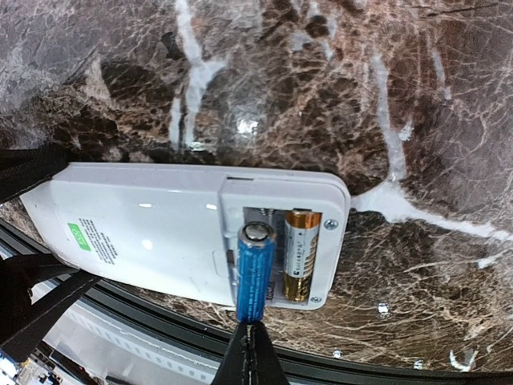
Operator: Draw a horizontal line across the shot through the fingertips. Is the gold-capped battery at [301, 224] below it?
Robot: No.
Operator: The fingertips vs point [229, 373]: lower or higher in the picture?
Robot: Higher.
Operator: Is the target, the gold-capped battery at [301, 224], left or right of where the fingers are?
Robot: Right.
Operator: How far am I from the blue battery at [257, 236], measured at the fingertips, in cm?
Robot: 4.6 cm.
